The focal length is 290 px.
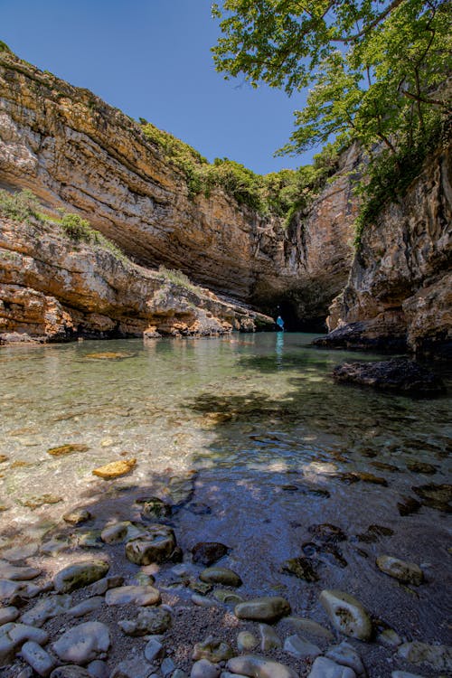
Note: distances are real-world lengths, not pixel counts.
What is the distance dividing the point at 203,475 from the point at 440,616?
5.76 ft

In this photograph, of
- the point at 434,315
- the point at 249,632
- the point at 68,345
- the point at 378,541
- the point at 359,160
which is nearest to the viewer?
the point at 249,632

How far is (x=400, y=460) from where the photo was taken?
2781 mm

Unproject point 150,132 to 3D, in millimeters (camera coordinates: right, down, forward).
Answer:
(-5842, -15988, 22500)

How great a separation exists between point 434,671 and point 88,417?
3.88 metres

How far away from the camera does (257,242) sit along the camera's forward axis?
91.9 feet

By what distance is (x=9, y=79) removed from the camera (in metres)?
15.5

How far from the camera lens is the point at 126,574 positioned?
1496mm

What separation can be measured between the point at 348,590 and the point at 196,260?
2736 cm

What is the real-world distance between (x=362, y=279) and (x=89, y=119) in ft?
61.1

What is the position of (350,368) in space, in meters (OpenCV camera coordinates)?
(2.79, 0.66, 6.54)

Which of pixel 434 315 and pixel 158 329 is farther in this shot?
pixel 158 329

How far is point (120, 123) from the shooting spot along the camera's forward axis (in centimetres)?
1903

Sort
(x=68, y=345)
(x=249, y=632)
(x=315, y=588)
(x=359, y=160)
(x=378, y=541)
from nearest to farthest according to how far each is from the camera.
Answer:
(x=249, y=632) < (x=315, y=588) < (x=378, y=541) < (x=68, y=345) < (x=359, y=160)

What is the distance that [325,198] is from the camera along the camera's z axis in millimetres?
23125

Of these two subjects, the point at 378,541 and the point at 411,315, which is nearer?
the point at 378,541

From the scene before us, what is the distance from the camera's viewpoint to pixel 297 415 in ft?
13.7

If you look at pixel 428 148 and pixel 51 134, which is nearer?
pixel 428 148

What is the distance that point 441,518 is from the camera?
196 cm

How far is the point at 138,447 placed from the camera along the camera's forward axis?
310 centimetres

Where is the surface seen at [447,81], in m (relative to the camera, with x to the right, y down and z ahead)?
(7.30, -8.46, 9.56)

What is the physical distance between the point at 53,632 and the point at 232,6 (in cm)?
800

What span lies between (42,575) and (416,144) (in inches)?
545
